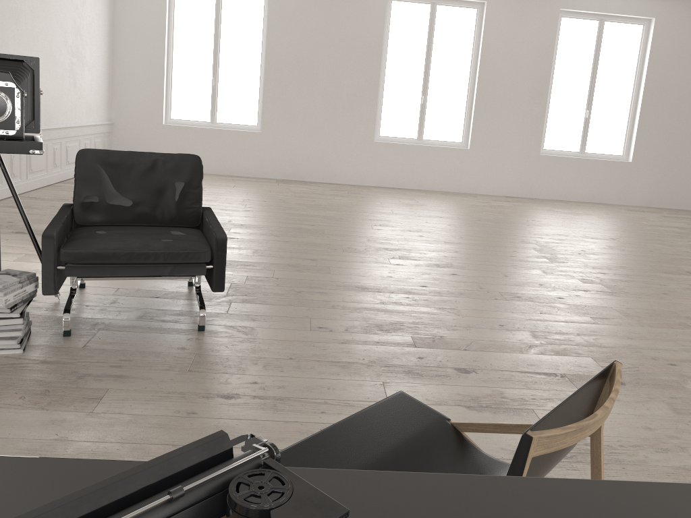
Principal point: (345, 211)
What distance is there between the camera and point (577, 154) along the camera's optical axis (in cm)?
1132

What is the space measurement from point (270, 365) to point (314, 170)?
796 centimetres

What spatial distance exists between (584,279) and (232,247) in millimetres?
3264

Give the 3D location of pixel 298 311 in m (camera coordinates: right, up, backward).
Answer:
(-0.31, -0.67, -3.99)

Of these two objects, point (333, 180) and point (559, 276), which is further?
point (333, 180)

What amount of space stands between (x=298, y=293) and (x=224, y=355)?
121cm

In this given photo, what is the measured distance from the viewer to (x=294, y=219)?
7.18 m

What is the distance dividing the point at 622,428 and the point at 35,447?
2.52 meters

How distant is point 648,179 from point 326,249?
322 inches

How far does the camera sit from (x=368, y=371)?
3155 mm

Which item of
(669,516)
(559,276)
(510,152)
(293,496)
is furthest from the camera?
(510,152)

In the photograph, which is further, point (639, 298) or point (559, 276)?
point (559, 276)

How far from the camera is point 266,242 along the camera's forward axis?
5.88 metres

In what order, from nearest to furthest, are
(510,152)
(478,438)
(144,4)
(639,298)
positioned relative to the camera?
(478,438) < (639,298) < (144,4) < (510,152)

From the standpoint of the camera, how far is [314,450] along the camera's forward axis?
5.51 ft

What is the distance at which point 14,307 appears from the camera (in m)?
3.00

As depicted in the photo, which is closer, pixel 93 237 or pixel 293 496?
pixel 293 496

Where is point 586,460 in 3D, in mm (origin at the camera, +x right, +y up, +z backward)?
(1007, -1040, -2489)

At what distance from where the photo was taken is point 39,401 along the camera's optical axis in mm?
2586

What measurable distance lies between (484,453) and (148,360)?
191 cm

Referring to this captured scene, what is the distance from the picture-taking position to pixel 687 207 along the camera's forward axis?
11.5m

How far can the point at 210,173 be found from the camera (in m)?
10.8

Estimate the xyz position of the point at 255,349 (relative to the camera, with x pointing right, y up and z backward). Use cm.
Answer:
(-50, -77, -332)
